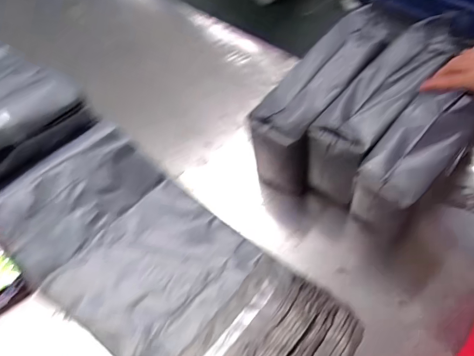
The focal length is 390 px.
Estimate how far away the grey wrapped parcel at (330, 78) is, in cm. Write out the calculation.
Opposite edges: (377, 5), (264, 183)
Physical size ≈ 36.7 cm
Apparent size = √((377 - 264)² + (183 - 5)²) = 211 px
Depth = focal length · physical size / apparent size = 390 · 36.7 / 211 = 67.8 cm
